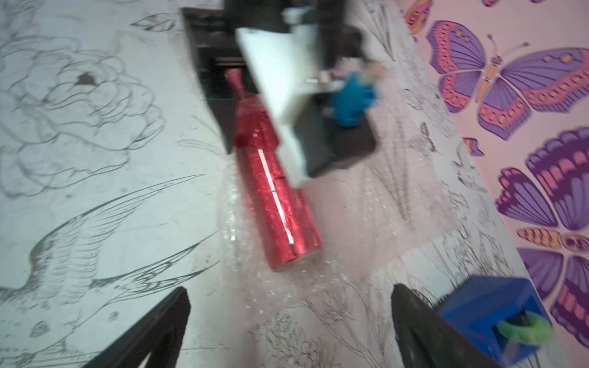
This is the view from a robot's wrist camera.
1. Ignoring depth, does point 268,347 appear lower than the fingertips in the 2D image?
yes
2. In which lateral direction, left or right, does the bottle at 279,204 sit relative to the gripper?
left
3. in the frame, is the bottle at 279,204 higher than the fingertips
yes
